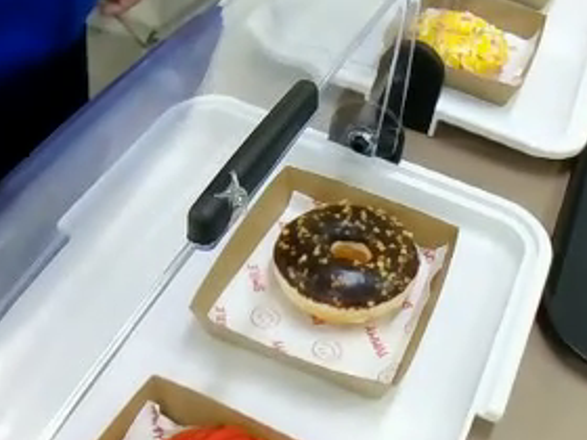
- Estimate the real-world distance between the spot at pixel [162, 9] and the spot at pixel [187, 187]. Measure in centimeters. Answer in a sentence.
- The real-world distance between the spot at pixel [162, 9] and the spot at pixel [187, 187] is approximately 184.8 cm.
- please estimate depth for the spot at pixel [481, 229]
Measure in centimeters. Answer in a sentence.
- The spot at pixel [481, 229] sits 53.6 cm from the camera.
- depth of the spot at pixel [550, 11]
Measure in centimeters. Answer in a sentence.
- The spot at pixel [550, 11] is at a depth of 79.2 cm.
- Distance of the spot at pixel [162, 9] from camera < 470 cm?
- yes
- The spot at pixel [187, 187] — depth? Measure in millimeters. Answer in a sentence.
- From where the picture was taken, the spot at pixel [187, 187] is about 550 mm away.
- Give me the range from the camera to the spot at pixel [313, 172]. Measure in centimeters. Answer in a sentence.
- The camera sees the spot at pixel [313, 172] at a depth of 52.6 cm.
